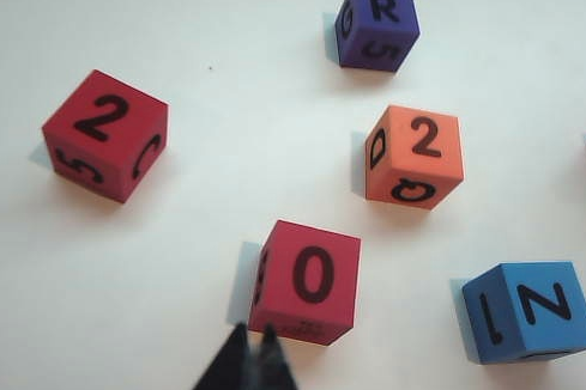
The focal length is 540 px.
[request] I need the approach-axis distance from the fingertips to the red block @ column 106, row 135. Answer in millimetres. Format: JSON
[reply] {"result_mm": 204}
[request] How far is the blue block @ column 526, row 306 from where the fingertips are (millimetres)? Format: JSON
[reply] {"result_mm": 266}
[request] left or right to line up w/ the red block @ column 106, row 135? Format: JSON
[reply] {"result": "left"}
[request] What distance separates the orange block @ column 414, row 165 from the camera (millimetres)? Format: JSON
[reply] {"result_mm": 349}
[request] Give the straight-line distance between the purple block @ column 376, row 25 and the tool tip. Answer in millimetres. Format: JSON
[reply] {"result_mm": 343}
